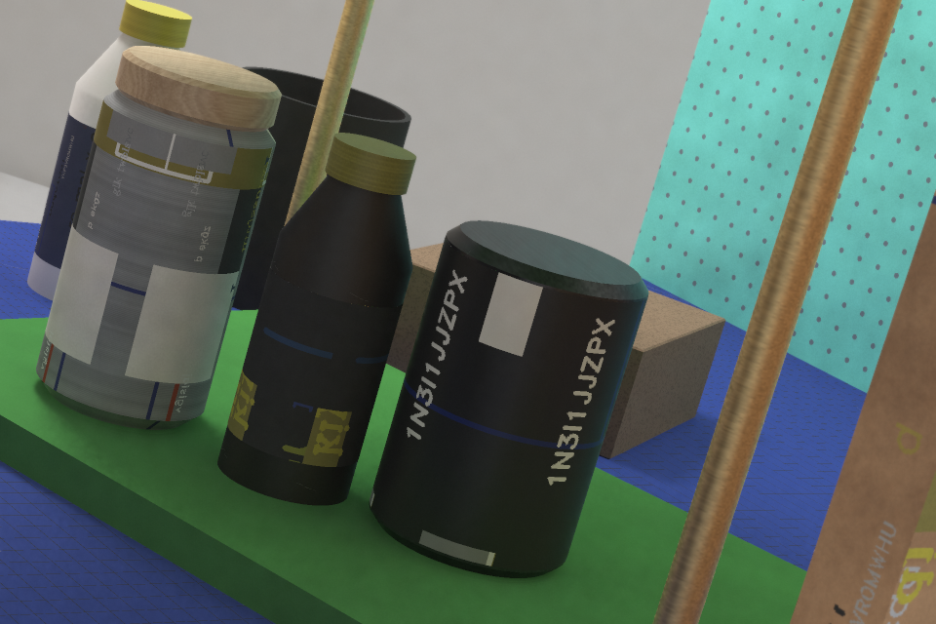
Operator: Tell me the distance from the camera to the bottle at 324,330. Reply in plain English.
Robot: It's about 83.4 cm away.
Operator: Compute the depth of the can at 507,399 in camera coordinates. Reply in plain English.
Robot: About 81.3 cm.
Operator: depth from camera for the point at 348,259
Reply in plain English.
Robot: About 82.9 cm from the camera.
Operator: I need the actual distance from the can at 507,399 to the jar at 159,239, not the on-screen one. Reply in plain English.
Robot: Roughly 14.1 cm in a straight line.
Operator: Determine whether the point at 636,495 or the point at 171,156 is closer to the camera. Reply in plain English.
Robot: The point at 171,156 is closer to the camera.
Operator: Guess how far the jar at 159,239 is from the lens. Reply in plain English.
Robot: 85.4 cm.
